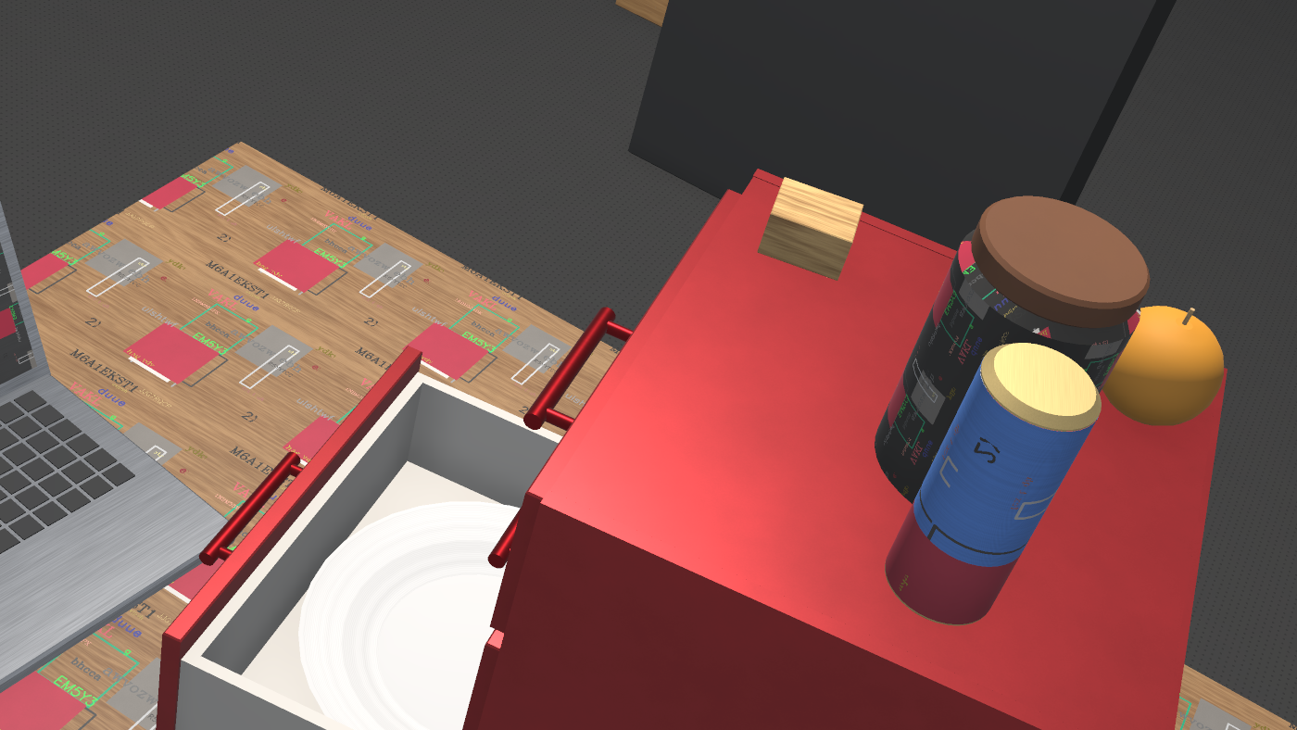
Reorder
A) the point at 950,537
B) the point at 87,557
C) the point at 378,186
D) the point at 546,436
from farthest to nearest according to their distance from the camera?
the point at 378,186 → the point at 546,436 → the point at 87,557 → the point at 950,537

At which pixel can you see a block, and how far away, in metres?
(811, 229), 0.926 metres

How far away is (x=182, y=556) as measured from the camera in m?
1.11

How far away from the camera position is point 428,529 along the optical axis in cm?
116.3

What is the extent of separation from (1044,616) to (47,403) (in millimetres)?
750

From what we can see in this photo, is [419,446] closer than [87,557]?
No

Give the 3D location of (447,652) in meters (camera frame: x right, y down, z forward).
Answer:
(-0.134, 0.192, 1.101)

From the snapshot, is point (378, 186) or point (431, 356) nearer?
point (431, 356)

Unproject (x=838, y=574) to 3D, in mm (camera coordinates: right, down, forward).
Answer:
(89, 98, 767)

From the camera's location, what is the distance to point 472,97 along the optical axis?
9.411 feet

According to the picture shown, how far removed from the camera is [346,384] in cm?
129.4

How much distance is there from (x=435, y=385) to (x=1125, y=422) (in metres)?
0.50

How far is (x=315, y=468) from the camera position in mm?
1067

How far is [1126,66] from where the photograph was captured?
7.814ft

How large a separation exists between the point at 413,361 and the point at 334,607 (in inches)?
7.22

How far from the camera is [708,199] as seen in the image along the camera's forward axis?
2804 millimetres

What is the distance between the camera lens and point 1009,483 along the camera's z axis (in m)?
0.69

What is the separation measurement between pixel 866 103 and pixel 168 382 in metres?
1.56
